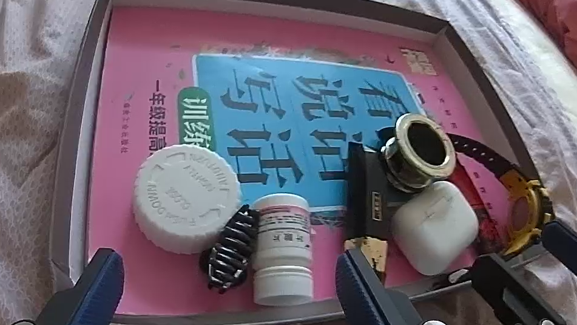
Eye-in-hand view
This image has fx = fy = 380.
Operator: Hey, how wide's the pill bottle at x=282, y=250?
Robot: 1.0 inches wide.
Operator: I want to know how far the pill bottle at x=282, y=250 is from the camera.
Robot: The depth is 6.0 inches.
